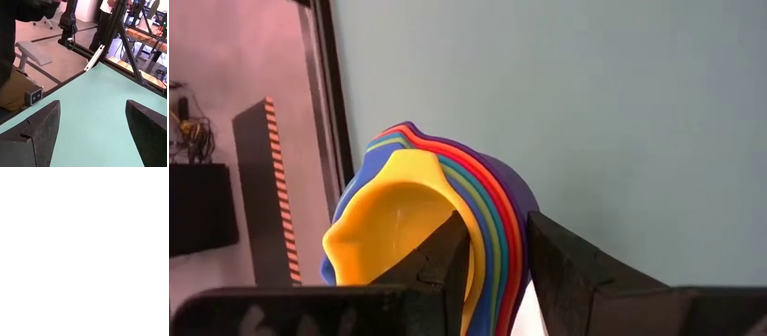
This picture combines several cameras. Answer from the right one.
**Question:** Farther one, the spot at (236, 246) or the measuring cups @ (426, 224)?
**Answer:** The spot at (236, 246) is further.

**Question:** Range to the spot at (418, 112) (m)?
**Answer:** About 0.382 metres from the camera.

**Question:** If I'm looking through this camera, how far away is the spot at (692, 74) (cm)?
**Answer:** 25.3 centimetres or so.

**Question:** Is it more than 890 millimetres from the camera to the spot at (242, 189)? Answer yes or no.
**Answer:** yes

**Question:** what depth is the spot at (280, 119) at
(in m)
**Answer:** About 2.021 metres from the camera.

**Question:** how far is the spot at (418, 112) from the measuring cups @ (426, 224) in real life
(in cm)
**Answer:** Somewhere around 28.6 centimetres.

